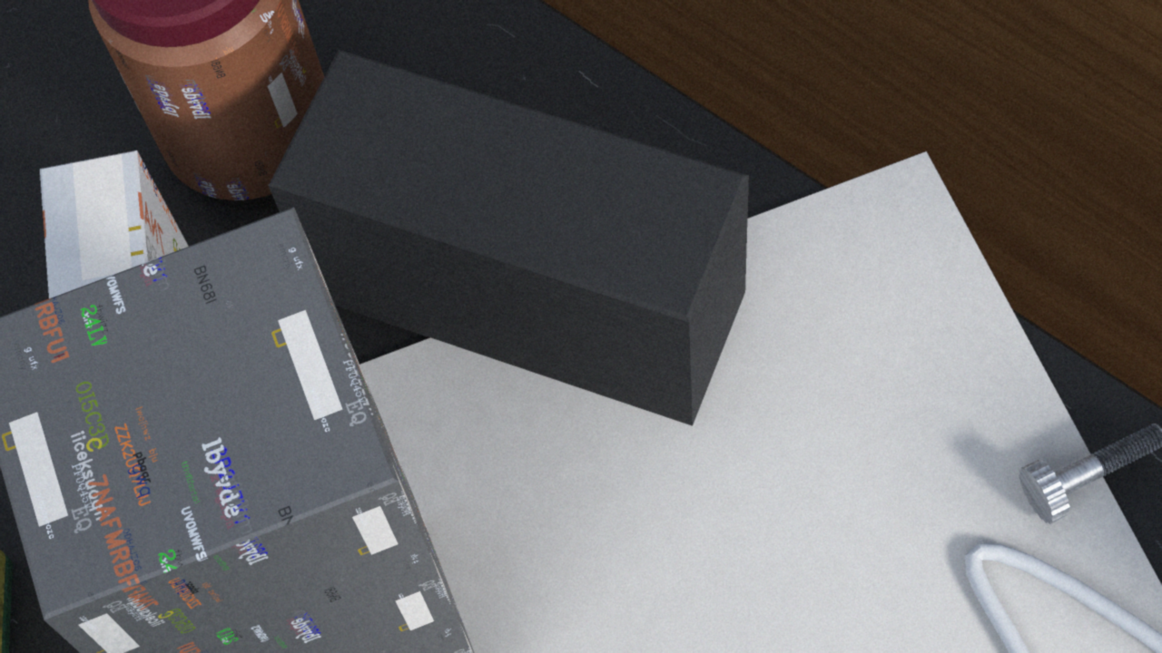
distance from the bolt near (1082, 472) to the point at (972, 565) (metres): 0.04
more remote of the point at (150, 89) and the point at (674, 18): point at (674, 18)
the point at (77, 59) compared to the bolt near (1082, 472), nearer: bolt near (1082, 472)
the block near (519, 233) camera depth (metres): 0.57
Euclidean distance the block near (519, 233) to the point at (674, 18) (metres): 0.89
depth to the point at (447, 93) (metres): 0.59
